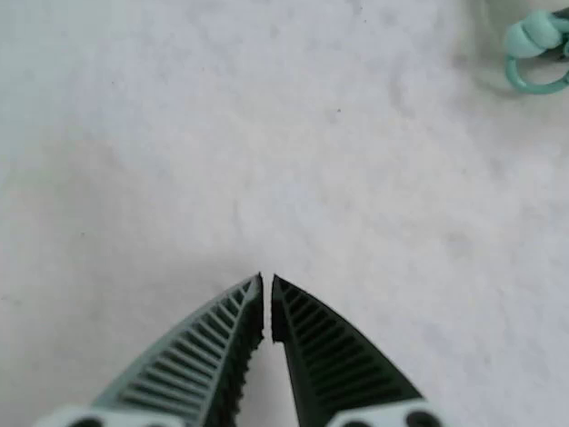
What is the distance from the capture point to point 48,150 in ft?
0.630

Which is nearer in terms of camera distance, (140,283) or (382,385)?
(382,385)

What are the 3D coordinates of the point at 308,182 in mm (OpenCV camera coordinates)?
(11, -14, 178)

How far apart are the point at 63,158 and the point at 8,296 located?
67 mm

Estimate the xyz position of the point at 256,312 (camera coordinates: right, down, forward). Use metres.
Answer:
(-0.008, 0.030, 0.123)

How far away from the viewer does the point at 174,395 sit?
0.279 ft

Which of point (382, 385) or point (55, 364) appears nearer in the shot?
point (382, 385)

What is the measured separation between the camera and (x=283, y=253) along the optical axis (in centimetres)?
17.6

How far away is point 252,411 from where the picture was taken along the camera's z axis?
6.69 inches

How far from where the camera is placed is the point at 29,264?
187mm

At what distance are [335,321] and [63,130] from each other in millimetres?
158

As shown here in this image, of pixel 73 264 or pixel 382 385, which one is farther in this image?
pixel 73 264

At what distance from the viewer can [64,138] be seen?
19.2cm

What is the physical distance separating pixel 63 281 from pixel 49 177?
48mm

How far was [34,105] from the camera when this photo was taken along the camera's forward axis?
7.74 inches

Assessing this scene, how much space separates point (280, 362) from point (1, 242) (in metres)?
0.138

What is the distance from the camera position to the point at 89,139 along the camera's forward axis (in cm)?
19.0

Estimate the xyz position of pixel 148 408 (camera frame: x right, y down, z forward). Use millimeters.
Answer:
(-27, 39, 83)

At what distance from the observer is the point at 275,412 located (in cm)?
16.7

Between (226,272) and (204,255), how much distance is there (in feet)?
0.040

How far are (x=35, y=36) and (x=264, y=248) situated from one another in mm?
154
